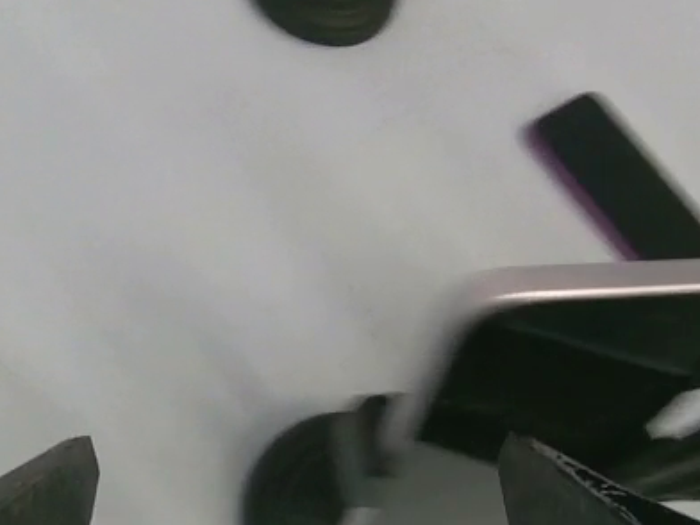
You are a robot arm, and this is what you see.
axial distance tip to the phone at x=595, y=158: 0.334 m
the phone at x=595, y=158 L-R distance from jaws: right by 0.205 m
